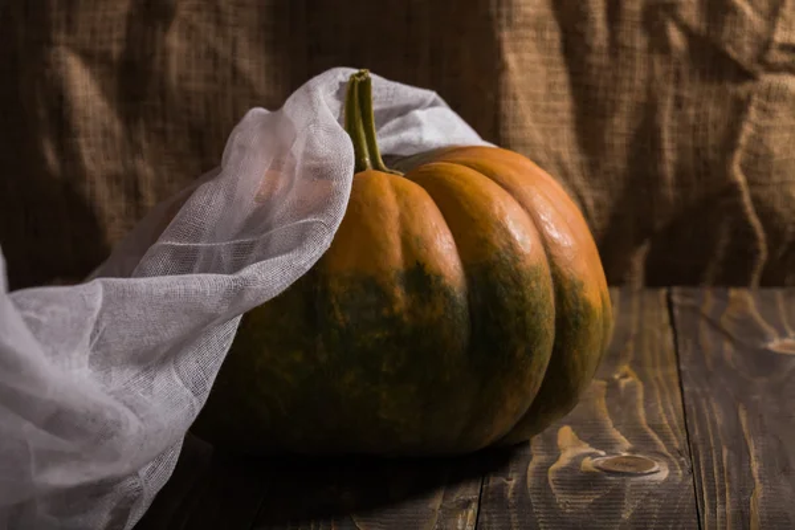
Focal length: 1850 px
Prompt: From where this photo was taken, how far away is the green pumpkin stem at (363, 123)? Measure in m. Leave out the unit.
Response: 1.26

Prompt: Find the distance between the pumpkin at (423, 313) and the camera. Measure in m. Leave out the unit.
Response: 1.14

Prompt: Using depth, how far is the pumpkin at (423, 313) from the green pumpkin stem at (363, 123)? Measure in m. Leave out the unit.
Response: 0.18

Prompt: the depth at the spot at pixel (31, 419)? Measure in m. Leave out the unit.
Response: 1.01

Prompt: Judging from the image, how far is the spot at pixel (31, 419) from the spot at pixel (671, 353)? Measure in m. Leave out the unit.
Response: 0.60

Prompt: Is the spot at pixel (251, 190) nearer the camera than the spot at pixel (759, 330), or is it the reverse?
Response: spot at pixel (251, 190)

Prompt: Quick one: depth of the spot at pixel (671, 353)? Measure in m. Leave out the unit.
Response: 1.44

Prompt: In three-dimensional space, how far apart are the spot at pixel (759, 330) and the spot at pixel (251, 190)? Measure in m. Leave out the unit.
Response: 0.50

